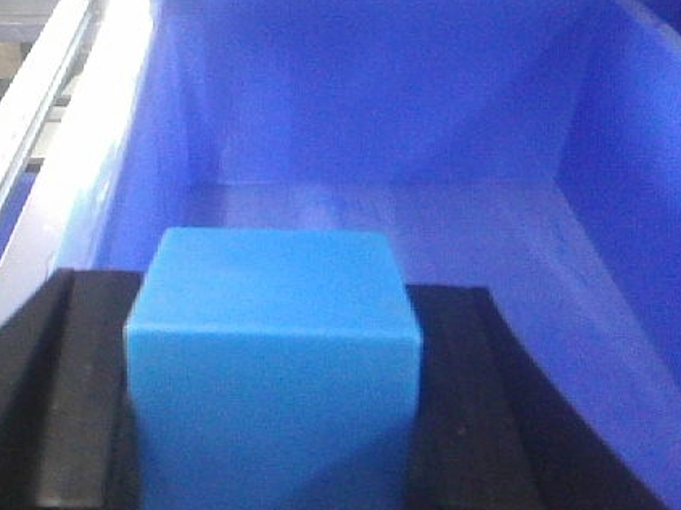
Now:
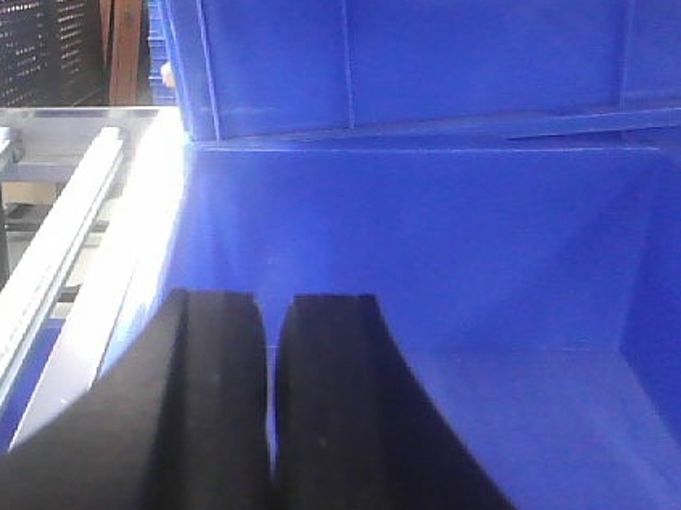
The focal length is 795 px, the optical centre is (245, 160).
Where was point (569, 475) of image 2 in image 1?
[501, 282]
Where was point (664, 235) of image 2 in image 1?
[599, 72]
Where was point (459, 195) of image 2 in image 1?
[414, 38]
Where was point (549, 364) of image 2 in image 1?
[491, 194]
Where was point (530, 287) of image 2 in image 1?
[476, 124]
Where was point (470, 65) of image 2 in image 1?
out of view
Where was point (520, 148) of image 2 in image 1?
out of view
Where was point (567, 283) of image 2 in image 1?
[510, 121]
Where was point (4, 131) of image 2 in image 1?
out of view
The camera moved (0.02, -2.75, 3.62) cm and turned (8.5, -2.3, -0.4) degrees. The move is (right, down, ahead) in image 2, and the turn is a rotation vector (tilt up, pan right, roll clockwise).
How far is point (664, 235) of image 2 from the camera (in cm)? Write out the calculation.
Same point in image 1: (599, 72)
Lens distortion: small
With the camera's turn undone = (599, 72) rotated by (-8.5, 2.3, 0.4) degrees = (636, 192)
Disparity in y = 192 - 235 = -43 px
Pixels from centre = 192 - 160 = 32 px
Depth = (focal length · move down - pixels from centre · move ahead) / disparity = (795 · (-2.75) - 32 · 3.62) / (-43) = (-2186.25 - 115.84) / (-43) = -2302.09 / (-43) = 53.5 cm
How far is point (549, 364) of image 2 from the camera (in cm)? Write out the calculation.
Same point in image 1: (491, 194)
Lens distortion: small
With the camera's turn undone = (491, 194) rotated by (-8.5, 2.3, 0.4) degrees = (531, 317)
Disparity in y = 317 - 364 = -47 px
Pixels from centre = 317 - 160 = 157 px
Depth = (focal length · move down - pixels from centre · move ahead) / disparity = (795 · (-2.75) - 157 · 3.62) / (-47) = (-2186.25 - 568.34) / (-47) = -2754.59 / (-47) = 58.6 cm
